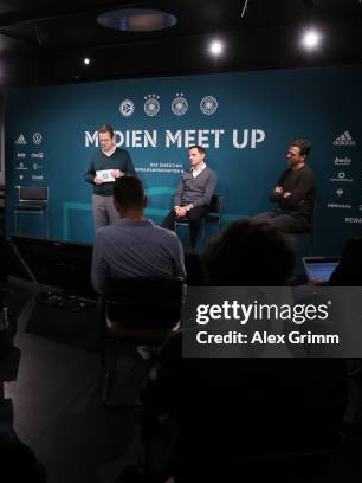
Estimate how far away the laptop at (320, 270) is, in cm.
280.7
